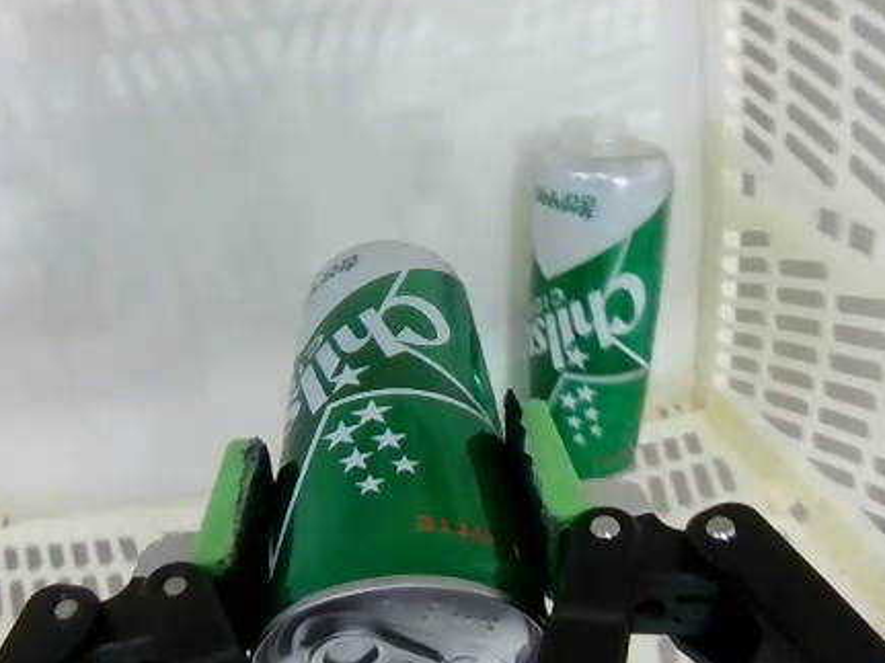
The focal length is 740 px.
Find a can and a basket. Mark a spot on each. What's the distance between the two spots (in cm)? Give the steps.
Can: pixel (604, 187), depth ≈ 25.0 cm
Basket: pixel (48, 105), depth ≈ 25.8 cm
Offset in the image plane ≈ 20.6 cm
Depth offset = 25.8 − 25.0 = 0.8 cm
Total distance = √(offset in the image plane² + depth offset²) = √(20.6² + 0.8²) = 20.6 cm
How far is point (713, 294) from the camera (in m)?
0.313
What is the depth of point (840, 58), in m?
0.204
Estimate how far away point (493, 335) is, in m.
0.314
